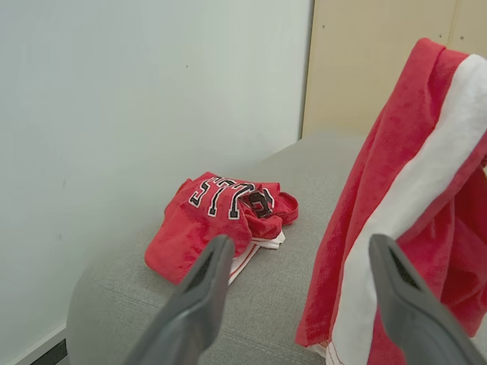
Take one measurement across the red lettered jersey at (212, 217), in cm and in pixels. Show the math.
Real size ≈ 20.1 cm
Opposite edges: (147, 247), (280, 188)
Size in the image = √((280 − 147)² + (247 − 188)²) = 145 px
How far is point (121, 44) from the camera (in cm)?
65.2
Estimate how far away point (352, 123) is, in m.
1.499
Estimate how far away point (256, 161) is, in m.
1.325
